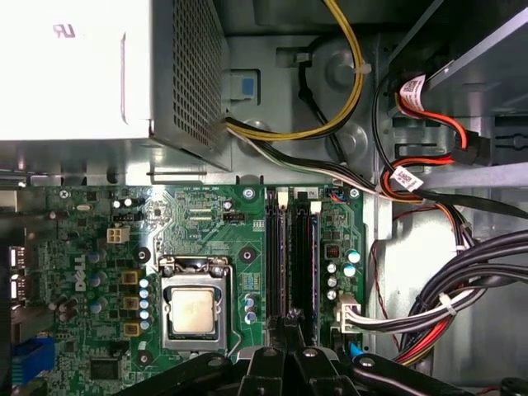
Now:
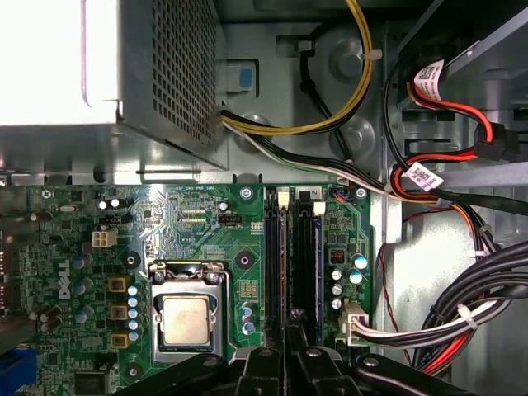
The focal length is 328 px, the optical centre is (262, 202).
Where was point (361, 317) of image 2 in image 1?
[354, 306]
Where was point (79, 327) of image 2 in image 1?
[94, 317]
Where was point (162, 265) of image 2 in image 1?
[171, 259]
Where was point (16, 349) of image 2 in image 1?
[36, 337]
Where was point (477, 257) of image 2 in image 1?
[457, 251]
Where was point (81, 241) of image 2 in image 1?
[96, 237]
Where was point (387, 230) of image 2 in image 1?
[378, 227]
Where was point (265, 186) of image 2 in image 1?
[266, 187]
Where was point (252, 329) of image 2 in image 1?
[254, 319]
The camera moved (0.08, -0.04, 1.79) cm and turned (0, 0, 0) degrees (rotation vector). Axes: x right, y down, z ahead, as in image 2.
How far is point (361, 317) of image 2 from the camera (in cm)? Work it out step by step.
Same point in image 1: (354, 306)
Lens distortion: small
With the camera's turn undone = (354, 306) rotated by (0, 0, 0) degrees = (354, 306)
Shift in y = 306 - 317 = -11 px
Pixels from centre = 306 - 202 = 104 px
Depth = (focal length · move down - pixels from centre · move ahead) / shift = (328 · (-0.04) - 104 · 1.79) / (-11) = (-13.12 - 186.16) / (-11) = -199.28 / (-11) = 18.1 cm
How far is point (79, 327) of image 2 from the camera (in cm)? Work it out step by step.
Same point in image 1: (94, 317)
Lens distortion: small
With the camera's turn undone = (94, 317) rotated by (0, 0, 0) degrees = (94, 317)
Shift in x = 94 - 79 = 15 px
Pixels from centre = 94 - 262 = -168 px
Depth = (focal length · move right - pixels from centre · move ahead) / shift = (328 · 0.08 - (-168) · 1.79) / 15 = (26.24 - (-300.72)) / 15 = 326.96 / 15 = 21.8 cm
